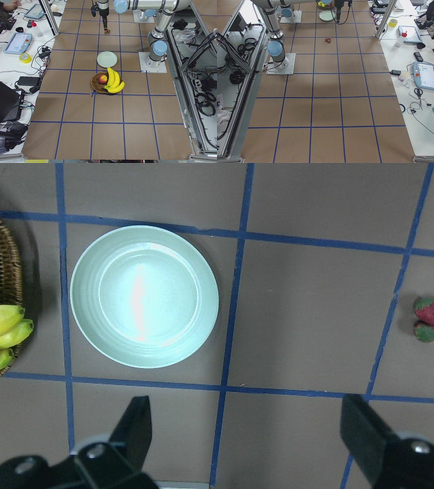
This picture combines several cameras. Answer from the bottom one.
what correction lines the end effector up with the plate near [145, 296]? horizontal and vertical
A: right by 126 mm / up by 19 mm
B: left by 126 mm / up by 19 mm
B
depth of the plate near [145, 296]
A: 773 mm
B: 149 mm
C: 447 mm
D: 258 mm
C
